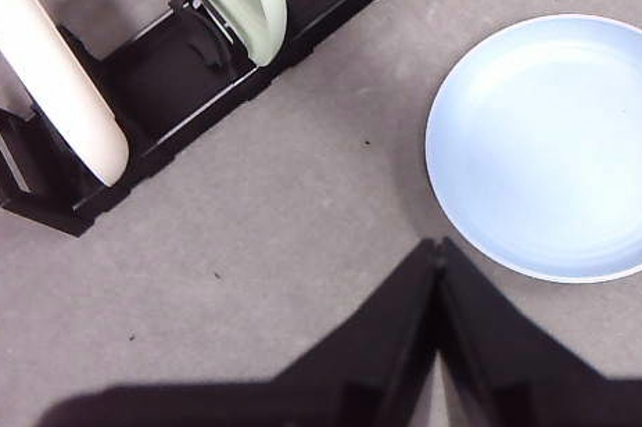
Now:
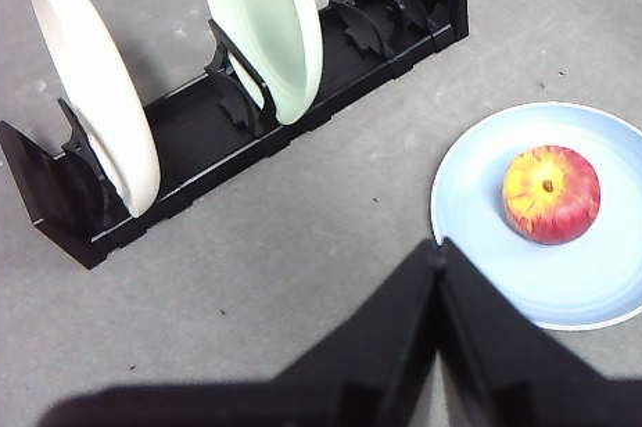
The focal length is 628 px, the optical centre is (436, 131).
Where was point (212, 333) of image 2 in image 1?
[208, 298]
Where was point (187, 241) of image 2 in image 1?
[174, 201]
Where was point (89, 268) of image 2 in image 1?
[77, 235]
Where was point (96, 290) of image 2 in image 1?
[87, 258]
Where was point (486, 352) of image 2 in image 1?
on the gripper
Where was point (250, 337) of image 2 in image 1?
[247, 300]
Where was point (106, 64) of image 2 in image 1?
[26, 35]
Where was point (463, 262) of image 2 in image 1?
on the gripper
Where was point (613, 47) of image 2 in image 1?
out of view
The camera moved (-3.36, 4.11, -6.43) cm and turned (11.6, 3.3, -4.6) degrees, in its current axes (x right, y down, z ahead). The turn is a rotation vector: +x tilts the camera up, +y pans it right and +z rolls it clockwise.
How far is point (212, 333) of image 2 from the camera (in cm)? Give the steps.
Same point in image 1: (208, 298)
Lens distortion: small
With the camera's turn undone = (208, 298) rotated by (-11.6, -3.3, 4.6) degrees = (127, 427)
Parallax in y = 427 - 333 = 94 px
Pixels from centre = 427 - 131 = 296 px
Depth = (focal length · move down - pixels from centre · move ahead) / parallax = (628 · 4.11 - 296 · (-6.43)) / 94 = (2581.08 - (-1903.28)) / 94 = 4484.36 / 94 = 47.7 cm
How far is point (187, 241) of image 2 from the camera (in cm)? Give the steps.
Same point in image 1: (174, 201)
Lens distortion: small
With the camera's turn undone = (174, 201) rotated by (-11.6, -3.3, 4.6) degrees = (108, 313)
Parallax in x = 108 - 187 = -79 px
Pixels from centre = 108 - 436 = -328 px
Depth = (focal length · move right - pixels from centre · move ahead) / parallax = (628 · (-3.36) - (-328) · (-6.43)) / (-79) = (-2110.08 - 2109.04) / (-79) = -4219.12 / (-79) = 53.4 cm
